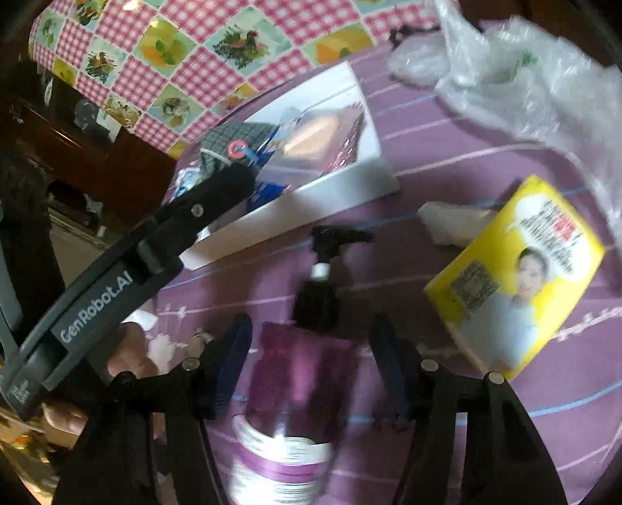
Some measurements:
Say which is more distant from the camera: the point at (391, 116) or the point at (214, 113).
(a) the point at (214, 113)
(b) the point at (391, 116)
a
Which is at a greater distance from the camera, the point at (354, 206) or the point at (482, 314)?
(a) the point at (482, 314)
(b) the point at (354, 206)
b
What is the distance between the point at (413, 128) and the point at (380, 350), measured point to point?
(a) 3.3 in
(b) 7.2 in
b
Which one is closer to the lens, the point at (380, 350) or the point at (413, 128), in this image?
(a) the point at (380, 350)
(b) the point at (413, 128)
a
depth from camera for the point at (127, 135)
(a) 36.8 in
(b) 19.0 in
b
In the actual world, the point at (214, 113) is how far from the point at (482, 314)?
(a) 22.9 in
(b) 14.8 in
a
